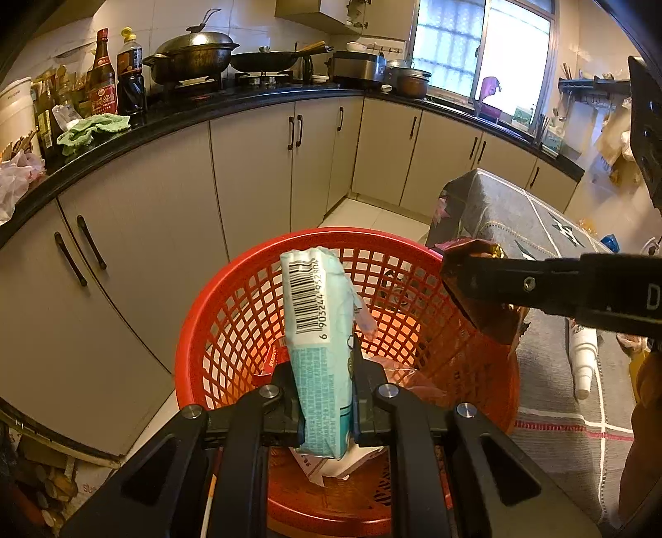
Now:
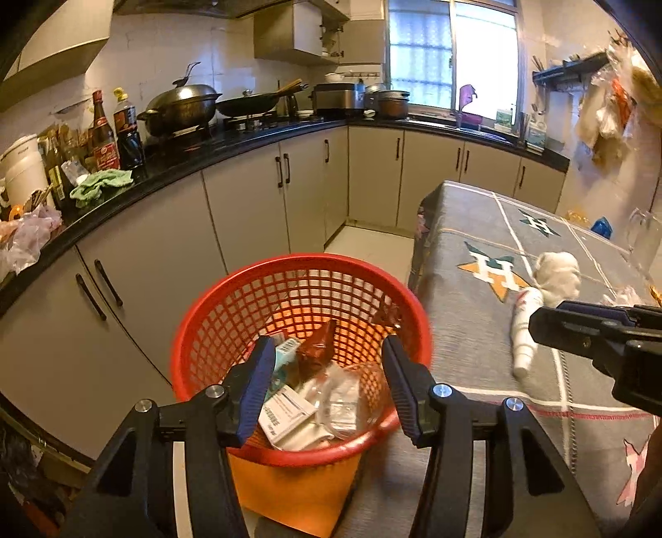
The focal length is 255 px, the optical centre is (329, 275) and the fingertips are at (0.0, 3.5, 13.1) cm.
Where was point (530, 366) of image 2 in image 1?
[590, 389]
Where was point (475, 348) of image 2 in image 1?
[545, 366]
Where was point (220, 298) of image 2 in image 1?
[241, 278]
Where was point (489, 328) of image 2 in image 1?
[552, 343]
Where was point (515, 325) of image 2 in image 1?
[574, 344]
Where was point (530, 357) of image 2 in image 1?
[590, 379]
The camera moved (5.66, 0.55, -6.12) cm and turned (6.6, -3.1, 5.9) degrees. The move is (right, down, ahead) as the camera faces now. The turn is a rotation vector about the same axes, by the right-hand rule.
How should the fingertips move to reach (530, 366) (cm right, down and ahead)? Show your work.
In image 1: (590, 389)
Lens distortion: too large to triangulate
Depth ≈ 13.8 cm
Right of the camera ≈ 15.2 cm
Down from the camera ≈ 6.9 cm
From the fingertips = (right, down, depth) - fingertips = (15.2, 6.9, 13.8) - (0.0, 3.5, 13.1) = (15.2, 3.4, 0.7) cm
Between the fingers? no
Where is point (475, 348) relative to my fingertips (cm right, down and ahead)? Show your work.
In image 1: (545, 366)
Lens distortion: too large to triangulate
Depth ≈ 17.1 cm
Right of the camera ≈ 11.5 cm
Down from the camera ≈ 5.8 cm
From the fingertips = (right, down, depth) - fingertips = (11.5, 5.8, 17.1) - (0.0, 3.5, 13.1) = (11.5, 2.3, 4.0) cm
Between the fingers? no
